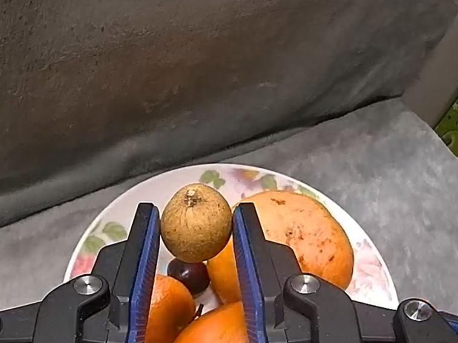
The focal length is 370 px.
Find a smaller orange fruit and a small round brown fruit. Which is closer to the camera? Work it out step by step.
Smaller orange fruit: pixel (171, 304), depth ≈ 14.9 cm
Small round brown fruit: pixel (195, 222), depth ≈ 12.4 cm
Compare the depths: 12.4 < 14.9
Closer to the camera: small round brown fruit
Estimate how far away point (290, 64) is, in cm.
23.7
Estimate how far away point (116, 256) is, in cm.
9.2
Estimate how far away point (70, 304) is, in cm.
7.1
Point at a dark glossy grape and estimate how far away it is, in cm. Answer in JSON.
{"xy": [191, 274], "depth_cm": 17.8}
